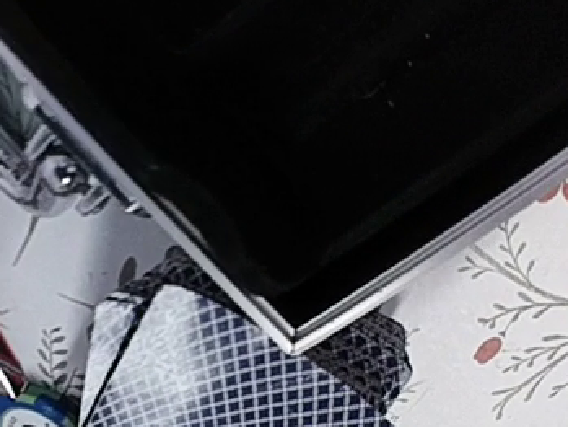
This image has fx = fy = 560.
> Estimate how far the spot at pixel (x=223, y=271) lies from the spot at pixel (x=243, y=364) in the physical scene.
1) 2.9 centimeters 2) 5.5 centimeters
1) 2.9 centimeters
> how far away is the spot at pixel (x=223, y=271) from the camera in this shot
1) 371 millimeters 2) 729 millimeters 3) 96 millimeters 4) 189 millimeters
3) 96 millimeters
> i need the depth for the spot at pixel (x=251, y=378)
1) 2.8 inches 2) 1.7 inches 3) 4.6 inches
3) 4.6 inches
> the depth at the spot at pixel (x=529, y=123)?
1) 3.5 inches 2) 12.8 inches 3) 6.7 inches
1) 3.5 inches
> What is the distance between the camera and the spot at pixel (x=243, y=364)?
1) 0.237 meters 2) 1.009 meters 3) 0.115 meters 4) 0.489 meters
3) 0.115 meters
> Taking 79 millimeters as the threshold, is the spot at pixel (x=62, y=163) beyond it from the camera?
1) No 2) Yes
2) Yes
